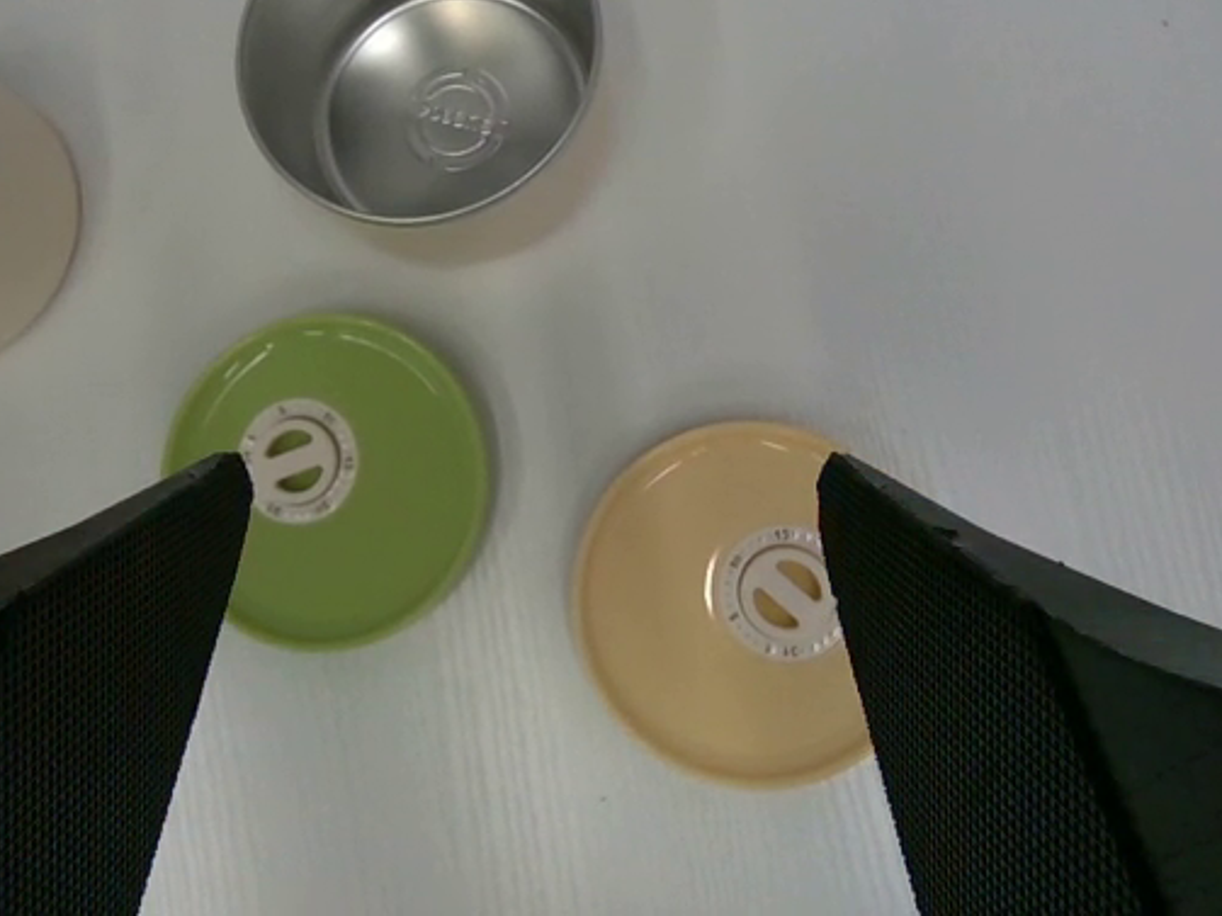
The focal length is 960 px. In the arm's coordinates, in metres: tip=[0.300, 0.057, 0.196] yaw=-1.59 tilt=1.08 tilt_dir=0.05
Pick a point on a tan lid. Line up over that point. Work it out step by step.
Tan lid: pixel (708, 630)
Spot straight below the gripper: (596, 507)
Offset right in the picture ≈ 0.036 m
Offset up in the picture ≈ -0.039 m
Picture right, in the arm's axes = (cos(yaw), sin(yaw)) = (cos(-1.59), sin(-1.59)) = (-0.019, -1.000)
Picture up, in the arm's axes = (-sin(yaw), cos(yaw)) = (1.000, -0.019)
Move = offset right × picture right + offset up × picture up = 0.036 × (-0.019, -1.000) + (-0.039) × (1.000, -0.019) = (-0.040, -0.035) m
Target = tip + move = (0.300, 0.057) + (-0.040, -0.035) = (0.260, 0.022) m
Length of the move = √((-0.040)² + (-0.035)²) = 0.053 m
Lined up before the move (within 0.02 m)? 0.053 ≥ 0.02, so no
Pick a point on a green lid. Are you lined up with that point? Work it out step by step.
Green lid: pixel (351, 423)
Spot straight below the gripper: (596, 507)
Offset right in the picture ≈ -0.085 m
Offset up in the picture ≈ 0.027 m
Picture right, in the arm's axes = (cos(yaw), sin(yaw)) = (cos(-1.59), sin(-1.59)) = (-0.019, -1.000)
Picture up, in the arm's axes = (-sin(yaw), cos(yaw)) = (1.000, -0.019)
Move = offset right × picture right + offset up × picture up = -0.085 × (-0.019, -1.000) + 0.027 × (1.000, -0.019) = (0.029, 0.084) m
Target = tip + move = (0.300, 0.057) + (0.029, 0.084) = (0.329, 0.141) m
Length of the move = √(0.029² + 0.084²) = 0.089 m
Lined up (within 0.02 m)? 0.089 ≥ 0.02, so no
